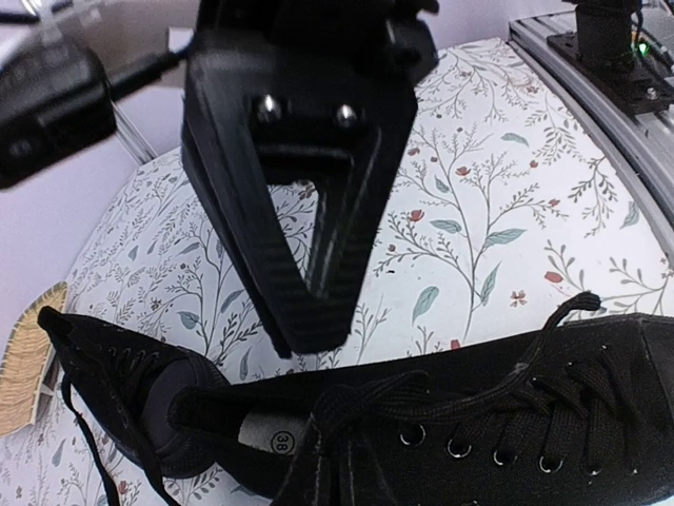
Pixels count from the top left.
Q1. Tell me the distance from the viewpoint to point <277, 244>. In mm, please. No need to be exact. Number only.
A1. 90

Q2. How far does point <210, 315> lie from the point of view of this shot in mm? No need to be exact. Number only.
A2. 274

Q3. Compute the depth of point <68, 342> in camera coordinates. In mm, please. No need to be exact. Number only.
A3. 236

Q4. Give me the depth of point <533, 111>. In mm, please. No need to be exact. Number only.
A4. 279

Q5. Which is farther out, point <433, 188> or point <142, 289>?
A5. point <142, 289>

